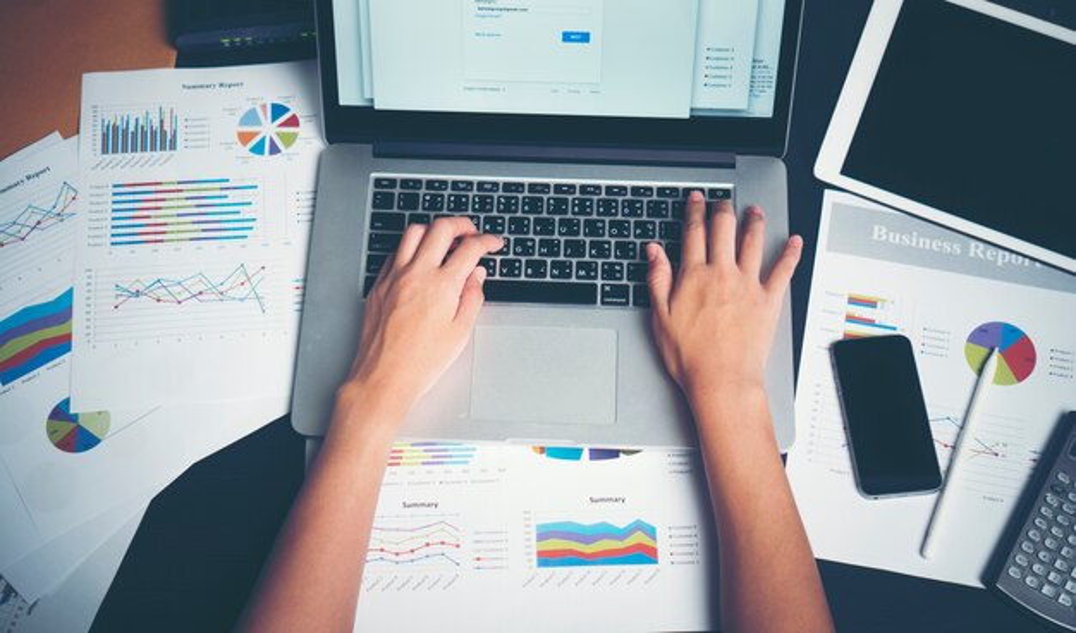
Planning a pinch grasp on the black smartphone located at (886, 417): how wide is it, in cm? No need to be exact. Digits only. 6
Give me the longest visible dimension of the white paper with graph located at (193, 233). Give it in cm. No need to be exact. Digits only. 27
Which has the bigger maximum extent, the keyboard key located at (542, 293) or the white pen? white pen
